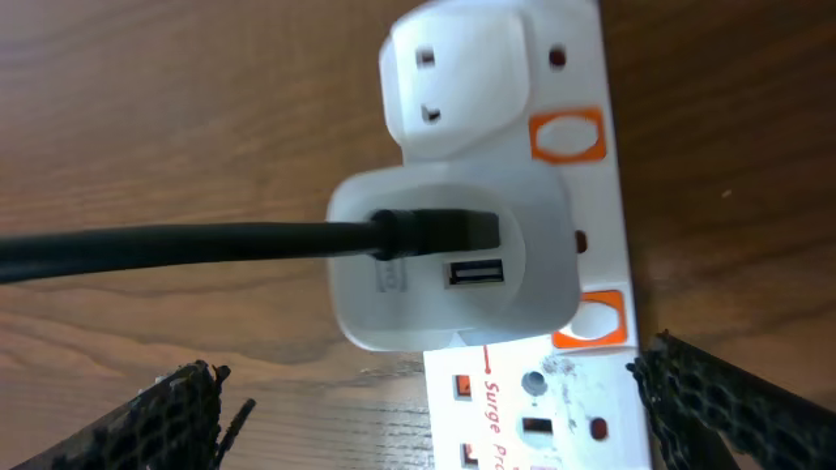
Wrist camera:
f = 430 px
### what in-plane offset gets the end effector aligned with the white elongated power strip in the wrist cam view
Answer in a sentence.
Move 37 mm to the right and 29 mm down to align with the white elongated power strip.

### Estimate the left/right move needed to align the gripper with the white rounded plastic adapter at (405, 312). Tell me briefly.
2 mm to the left, more or less.

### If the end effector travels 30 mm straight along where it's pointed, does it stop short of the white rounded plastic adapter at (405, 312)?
No.

